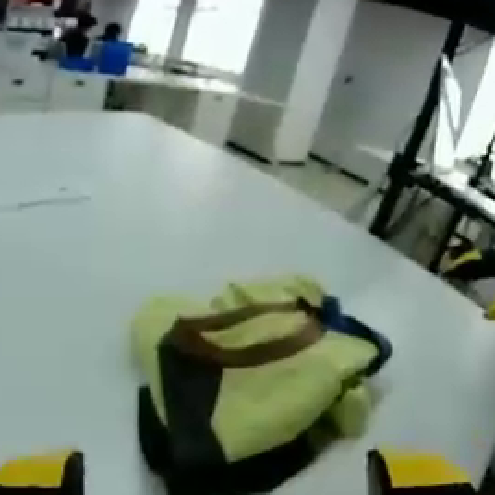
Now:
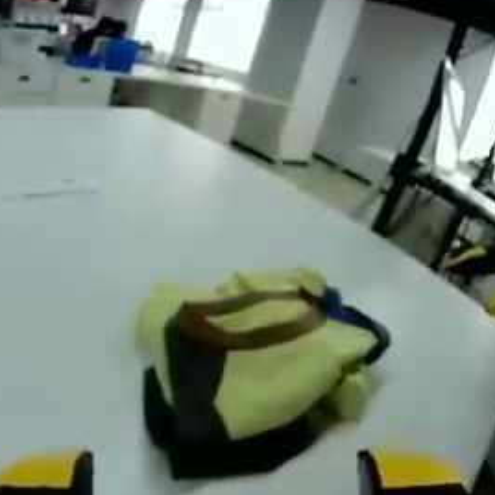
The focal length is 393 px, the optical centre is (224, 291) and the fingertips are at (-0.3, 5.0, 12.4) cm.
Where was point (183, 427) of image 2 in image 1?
[178, 451]
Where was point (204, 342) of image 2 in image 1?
[199, 359]
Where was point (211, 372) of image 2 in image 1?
[207, 390]
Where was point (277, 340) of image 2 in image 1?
[275, 357]
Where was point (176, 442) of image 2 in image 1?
[172, 466]
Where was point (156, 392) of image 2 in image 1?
[150, 412]
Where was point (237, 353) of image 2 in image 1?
[233, 371]
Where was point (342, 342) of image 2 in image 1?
[342, 355]
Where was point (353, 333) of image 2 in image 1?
[353, 344]
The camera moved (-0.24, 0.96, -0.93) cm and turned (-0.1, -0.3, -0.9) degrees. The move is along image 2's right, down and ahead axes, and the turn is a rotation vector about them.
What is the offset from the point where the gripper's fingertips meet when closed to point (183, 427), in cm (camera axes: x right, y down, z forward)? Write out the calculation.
Match in image 1: (178, 451)
Lens distortion: too large to triangulate
Depth by eye ≈ 22.4 cm
Right of the camera ≈ -2.5 cm
Down from the camera ≈ 8.2 cm
Offset = (right, down, depth) − fingertips = (-2.5, 8.2, 22.4) − (-0.3, 5.0, 12.4) = (-2.2, 3.2, 10.0) cm
Between the fingers? no
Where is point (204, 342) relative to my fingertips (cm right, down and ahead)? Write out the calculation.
Match in image 1: (199, 359)
Lens distortion: small
With the camera's turn undone = (199, 359) rotated by (0.1, 0.3, 0.9) degrees = (200, 358)
Disparity in y = 358 − 342 = 16 px
Pixels from centre = 358 − 291 = 67 px
Depth = (focal length × move down − pixels from centre × move ahead) ÷ disparity = (393 × 0.96 − 67 × (-0.93)) ÷ 16 = (377.28 − (-62.31)) ÷ 16 = 439.59 ÷ 16 = 27.5 cm
Right of the camera = (x − centre x) × depth ÷ focal length = (204 − 224) × 27.5 ÷ 393 = -1.4 cm
Down from the camera = (y − centre y) × depth ÷ focal length = (342 − 291) × 27.5 ÷ 393 = 3.6 cm
Offset = (right, down, depth) − fingertips = (-1.4, 3.6, 27.5) − (-0.3, 5.0, 12.4) = (-1.1, -1.4, 15.1) cm
Between the fingers? no
